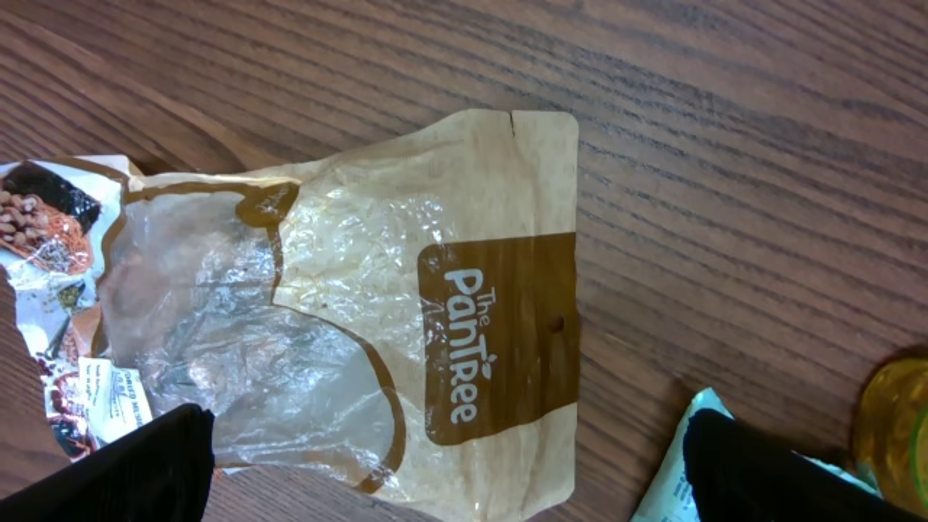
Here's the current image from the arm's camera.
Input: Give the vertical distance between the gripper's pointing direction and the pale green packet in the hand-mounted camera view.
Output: Down by 7.3 centimeters
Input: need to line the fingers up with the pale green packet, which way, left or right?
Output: Right
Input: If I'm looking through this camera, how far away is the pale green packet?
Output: Approximately 16.9 centimeters
